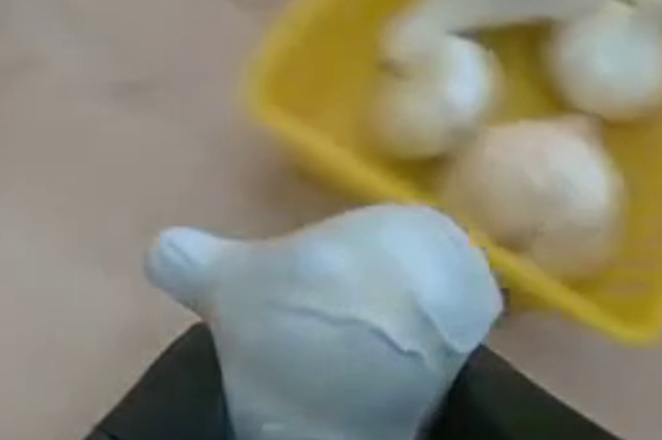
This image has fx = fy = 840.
Tell me how long the white garlic bulb located at (x=436, y=91) is, end to end. Answer: It measures roughly 4.1 cm.
Ignore everything else; how wide is the white garlic bulb located at (x=436, y=91)? Answer: About 2.7 cm across.
I want to know how far the white garlic-like bulb located at (x=614, y=65) is from the camera. Answer: The camera is 23.7 cm from the white garlic-like bulb located at (x=614, y=65).
